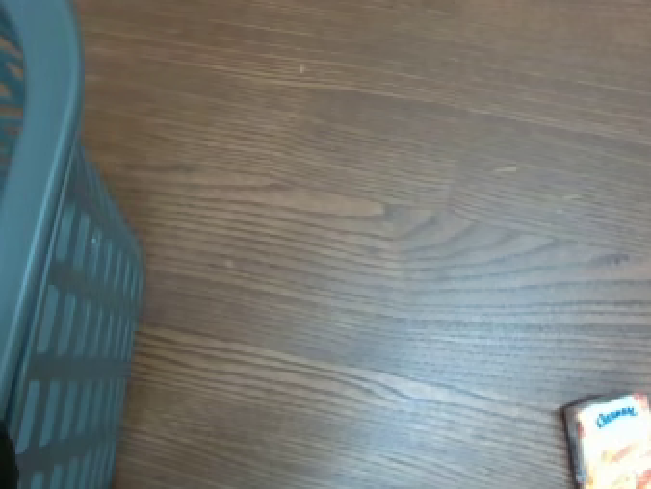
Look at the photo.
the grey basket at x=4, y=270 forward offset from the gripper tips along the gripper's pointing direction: 0.08 meters.
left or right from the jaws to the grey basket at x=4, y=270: Left.
